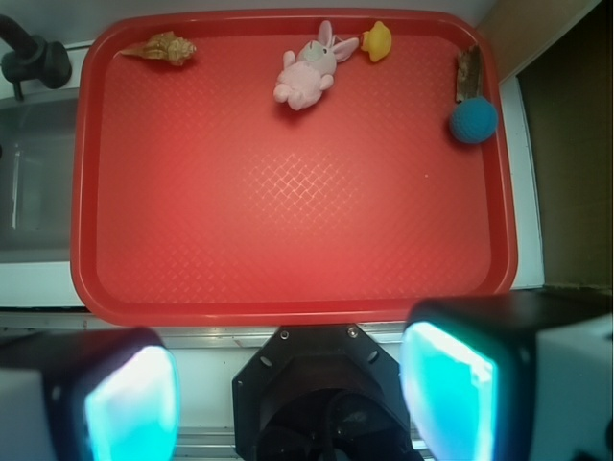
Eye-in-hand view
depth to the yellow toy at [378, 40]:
30.4 cm
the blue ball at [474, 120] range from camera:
29.2 cm
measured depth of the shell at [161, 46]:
28.2 cm
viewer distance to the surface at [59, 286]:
29.6 cm
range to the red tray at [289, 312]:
28.0 cm
